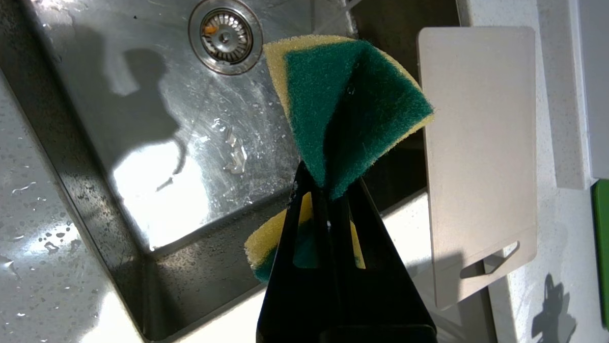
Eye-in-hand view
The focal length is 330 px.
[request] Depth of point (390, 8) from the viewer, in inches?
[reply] 21.7
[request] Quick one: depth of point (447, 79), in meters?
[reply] 0.441
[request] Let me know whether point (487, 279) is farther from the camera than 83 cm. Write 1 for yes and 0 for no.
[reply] 0
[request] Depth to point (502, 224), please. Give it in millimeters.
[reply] 530
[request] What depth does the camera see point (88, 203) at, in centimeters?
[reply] 30.2
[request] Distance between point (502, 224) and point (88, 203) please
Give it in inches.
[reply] 22.3
